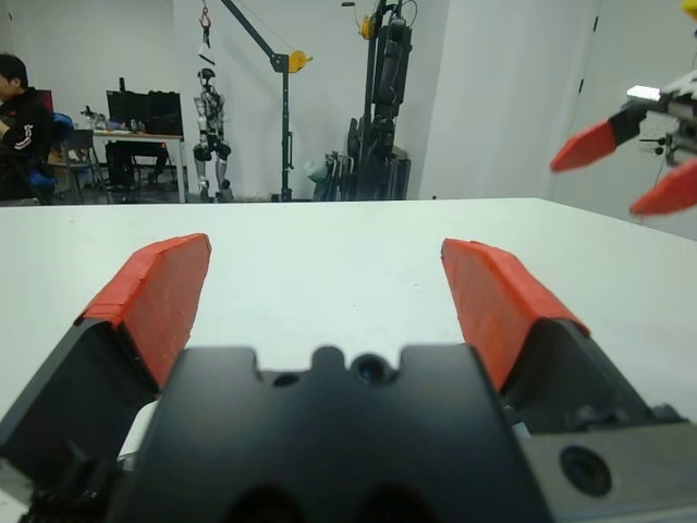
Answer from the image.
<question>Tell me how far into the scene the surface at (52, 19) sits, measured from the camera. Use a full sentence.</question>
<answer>In this image, the depth of the surface at (52, 19) is roughly 2699 millimeters.</answer>
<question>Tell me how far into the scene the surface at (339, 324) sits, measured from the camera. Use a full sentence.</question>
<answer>In this image, the depth of the surface at (339, 324) is roughly 280 millimeters.</answer>
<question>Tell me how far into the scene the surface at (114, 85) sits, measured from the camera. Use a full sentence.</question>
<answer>In this image, the depth of the surface at (114, 85) is roughly 2980 millimeters.</answer>
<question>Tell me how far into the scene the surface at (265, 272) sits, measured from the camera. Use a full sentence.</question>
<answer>In this image, the depth of the surface at (265, 272) is roughly 357 millimeters.</answer>
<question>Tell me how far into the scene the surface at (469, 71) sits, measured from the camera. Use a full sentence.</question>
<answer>In this image, the depth of the surface at (469, 71) is roughly 2527 millimeters.</answer>
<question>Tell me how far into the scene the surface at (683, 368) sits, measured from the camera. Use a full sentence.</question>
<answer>In this image, the depth of the surface at (683, 368) is roughly 260 millimeters.</answer>
